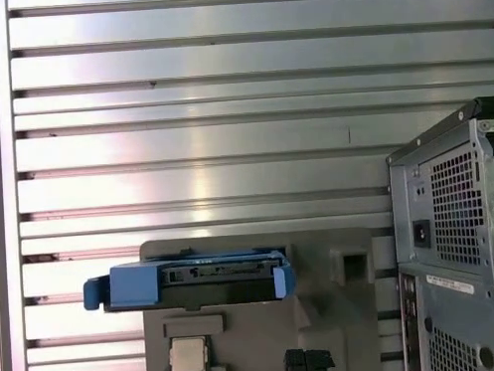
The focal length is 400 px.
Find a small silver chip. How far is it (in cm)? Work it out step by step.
Pixel: (188, 351)
Endpoints: (169, 356), (207, 356)
Apparent size = 207 - 169 = 38 px
Physical size ≈ 3.4 cm
Distance from the camera = focal length × physical size / apparent size = 400 × 3.4 / 38 = 35.8 cm
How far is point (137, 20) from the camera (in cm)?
38.6
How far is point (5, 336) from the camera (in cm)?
37.0
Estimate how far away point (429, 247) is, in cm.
32.7
